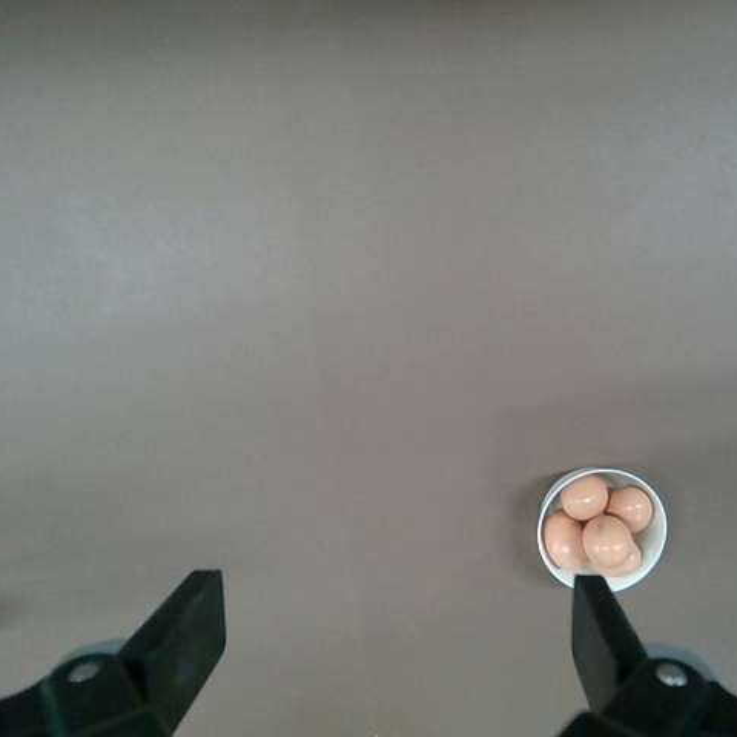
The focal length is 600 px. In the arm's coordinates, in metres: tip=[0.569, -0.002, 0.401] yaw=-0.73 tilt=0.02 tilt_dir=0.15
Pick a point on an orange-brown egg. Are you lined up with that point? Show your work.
Orange-brown egg: pixel (564, 533)
Where the gripper would land: (422, 392)
Error right in the picture ≈ 0.126 m
Error up in the picture ≈ -0.125 m
Picture right, in the arm's axes = (cos(yaw), sin(yaw)) = (cos(-0.73), sin(-0.73)) = (0.745, -0.667)
Picture up, in the arm's axes = (-sin(yaw), cos(yaw)) = (0.667, 0.745)
Move = error right × picture right + error up × picture up = 0.126 × (0.745, -0.667) + (-0.125) × (0.667, 0.745) = (0.010, -0.177) m
Target = tip + move = (0.569, -0.002) + (0.010, -0.177) = (0.579, -0.179) m
Distance to move = √(0.010² + (-0.177)²) = 0.177 m
Lined up (within 0.02 m)? 0.177 ≥ 0.02, so no
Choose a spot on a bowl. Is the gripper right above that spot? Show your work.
Bowl: pixel (651, 538)
Where the gripper would land: (422, 392)
Error right in the picture ≈ 0.206 m
Error up in the picture ≈ -0.131 m
Picture right, in the arm's axes = (cos(yaw), sin(yaw)) = (cos(-0.73), sin(-0.73)) = (0.745, -0.667)
Picture up, in the arm's axes = (-sin(yaw), cos(yaw)) = (0.667, 0.745)
Move = error right × picture right + error up × picture up = 0.206 × (0.745, -0.667) + (-0.131) × (0.667, 0.745) = (0.066, -0.235) m
Target = tip + move = (0.569, -0.002) + (0.066, -0.235) = (0.635, -0.237) m
Distance to move = √(0.066² + (-0.235)²) = 0.244 m
Lined up (within 0.02 m)? 0.244 ≥ 0.02, so no
